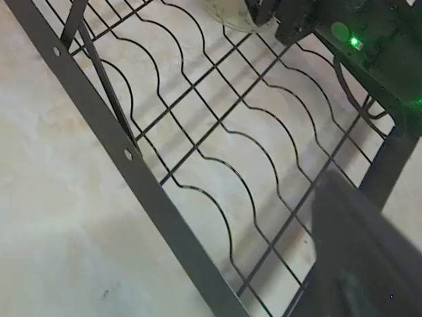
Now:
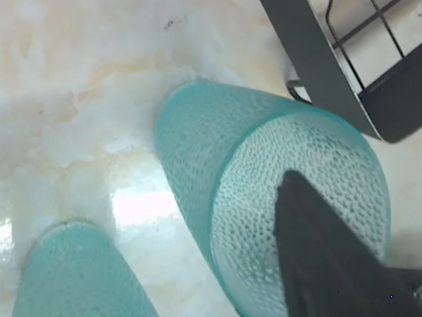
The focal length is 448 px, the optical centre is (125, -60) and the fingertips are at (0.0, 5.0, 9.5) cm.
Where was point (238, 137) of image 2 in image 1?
out of view
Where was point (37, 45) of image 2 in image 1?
out of view
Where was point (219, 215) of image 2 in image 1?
out of view
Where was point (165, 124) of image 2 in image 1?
out of view
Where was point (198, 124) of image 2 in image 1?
out of view
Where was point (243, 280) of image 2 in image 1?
out of view
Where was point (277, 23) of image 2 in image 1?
[191, 275]
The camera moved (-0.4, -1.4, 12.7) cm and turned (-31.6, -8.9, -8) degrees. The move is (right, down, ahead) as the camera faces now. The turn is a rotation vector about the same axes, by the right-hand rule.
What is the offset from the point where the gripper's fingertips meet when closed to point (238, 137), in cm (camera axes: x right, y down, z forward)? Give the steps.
In image 1: out of view, so can't triangulate
Depth ≈ 17.9 cm
Right of the camera ≈ 4.5 cm
Down from the camera ≈ 7.4 cm
Offset = (right, down, depth) - fingertips = (4.5, 7.4, 17.9) - (0.0, 5.0, 9.5) = (4.5, 2.4, 8.4) cm
Between the fingers? no
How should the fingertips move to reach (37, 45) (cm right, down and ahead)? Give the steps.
In image 1: out of view, so can't triangulate
Depth ≈ 26.9 cm
Right of the camera ≈ -5.3 cm
Down from the camera ≈ 5.9 cm
Offset = (right, down, depth) - fingertips = (-5.3, 5.9, 26.9) - (0.0, 5.0, 9.5) = (-5.3, 0.9, 17.4) cm
Between the fingers? no
